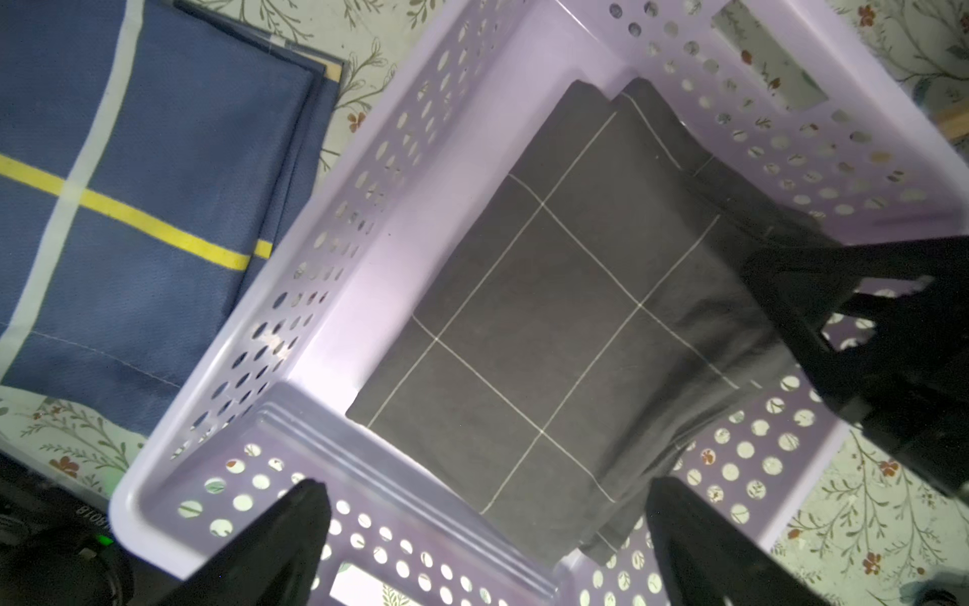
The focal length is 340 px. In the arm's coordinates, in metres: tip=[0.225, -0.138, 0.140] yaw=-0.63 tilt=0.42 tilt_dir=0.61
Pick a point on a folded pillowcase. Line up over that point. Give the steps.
Folded pillowcase: at (550, 315)
Spot straight below the gripper: (455, 371)
Offset right in the picture: about 0.062 m
Offset up in the picture: about 0.033 m
Picture right, in the arm's axes = (cos(yaw), sin(yaw)) = (cos(-0.63), sin(-0.63)) = (0.808, -0.589)
Picture up, in the arm's axes = (-sin(yaw), cos(yaw)) = (0.589, 0.808)
Move = offset right * picture right + offset up * picture up = 0.062 * (0.808, -0.589) + 0.033 * (0.589, 0.808) = (0.070, -0.010) m
New position = tip + move = (0.225, -0.138) + (0.070, -0.010) = (0.295, -0.148) m
Length of the move = sqrt(0.070^2 + (-0.010)^2) = 0.071 m
Lined up before the move (within 0.02 m)? 0.071 >= 0.02, so no
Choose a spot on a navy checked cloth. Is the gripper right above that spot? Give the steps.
Navy checked cloth: at (131, 183)
Spot straight below the gripper: (455, 371)
Offset right in the picture: about -0.179 m
Offset up in the picture: about 0.106 m
Picture right, in the arm's axes = (cos(yaw), sin(yaw)) = (cos(-0.63), sin(-0.63)) = (0.808, -0.589)
Picture up, in the arm's axes = (-sin(yaw), cos(yaw)) = (0.589, 0.808)
Move = offset right * picture right + offset up * picture up = -0.179 * (0.808, -0.589) + 0.106 * (0.589, 0.808) = (-0.082, 0.191) m
New position = tip + move = (0.225, -0.138) + (-0.082, 0.191) = (0.143, 0.053) m
Length of the move = sqrt((-0.082)^2 + 0.191^2) = 0.208 m
Lined up (within 0.02 m)? 0.208 >= 0.02, so no
